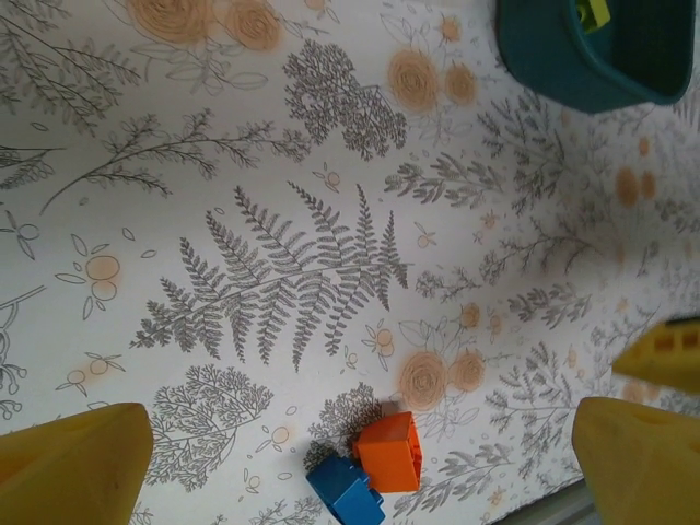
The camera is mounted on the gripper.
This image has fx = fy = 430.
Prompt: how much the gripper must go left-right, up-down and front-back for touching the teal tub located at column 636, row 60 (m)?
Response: right by 0.239, up by 0.070, forward by 0.333

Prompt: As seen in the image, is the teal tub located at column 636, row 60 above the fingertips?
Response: yes

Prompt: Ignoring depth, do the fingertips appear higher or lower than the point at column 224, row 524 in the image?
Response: higher

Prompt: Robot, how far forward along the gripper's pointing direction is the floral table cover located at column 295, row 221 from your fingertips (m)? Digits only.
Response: 0.150

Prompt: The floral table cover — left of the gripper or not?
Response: yes

